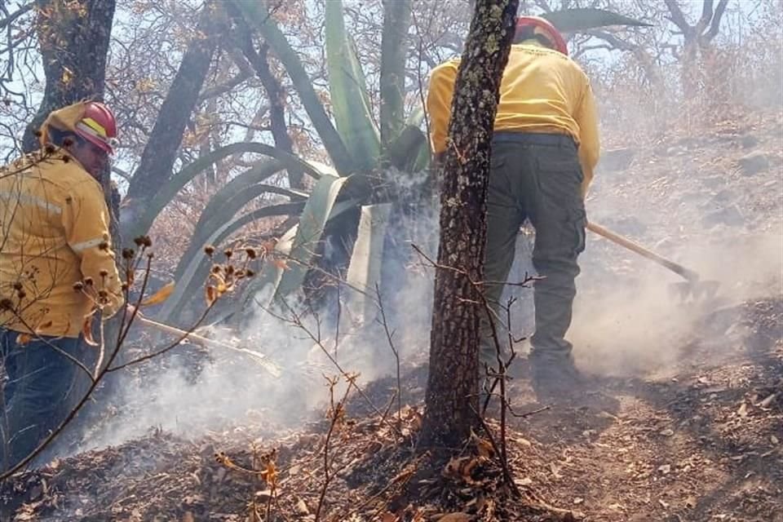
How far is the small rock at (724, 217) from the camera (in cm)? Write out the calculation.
Edges: (703, 221), (743, 215)
Actual size ≈ 31.2 cm
Apparent size = √((743 - 703)² + (221 - 215)²) = 40 px
Focal length ≈ 760 px
Distance = focal length · actual size / apparent size = 760 · 31.2 / 40 = 592.8 cm
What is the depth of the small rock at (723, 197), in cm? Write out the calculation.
Edges: (712, 196), (735, 196)
Actual size ≈ 18.5 cm
Apparent size = 735 - 712 = 23 px
Distance = focal length · actual size / apparent size = 760 · 18.5 / 23 = 611.3 cm
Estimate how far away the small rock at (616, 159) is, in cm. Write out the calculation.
Edges: (600, 159), (633, 159)
Actual size ≈ 33.5 cm
Apparent size = 633 - 600 = 33 px
Distance = focal length · actual size / apparent size = 760 · 33.5 / 33 = 771.5 cm
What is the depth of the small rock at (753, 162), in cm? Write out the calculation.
Edges: (738, 169), (768, 158)
Actual size ≈ 27.2 cm
Apparent size = √((768 - 738)² + (169 - 158)²) = 32 px
Distance = focal length · actual size / apparent size = 760 · 27.2 / 32 = 646.0 cm
